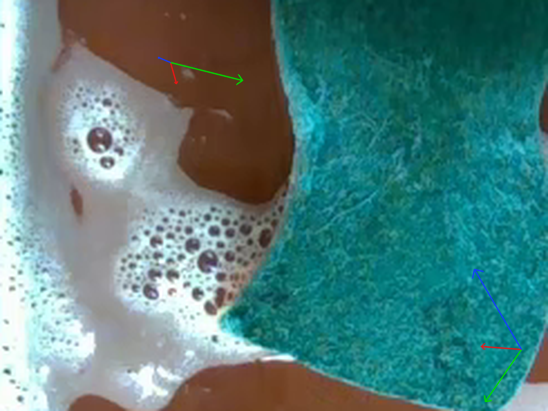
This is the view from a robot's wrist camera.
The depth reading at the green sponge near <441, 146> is 148 mm.
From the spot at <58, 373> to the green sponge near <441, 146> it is 110 mm.
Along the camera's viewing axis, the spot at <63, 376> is 185 mm out.
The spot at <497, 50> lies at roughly 144 mm from the camera.
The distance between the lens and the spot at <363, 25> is 146 mm.
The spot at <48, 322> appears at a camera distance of 183 mm.
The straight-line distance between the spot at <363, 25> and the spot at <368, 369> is 72 mm.
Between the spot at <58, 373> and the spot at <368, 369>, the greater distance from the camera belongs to the spot at <58, 373>.
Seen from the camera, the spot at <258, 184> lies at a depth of 173 mm.
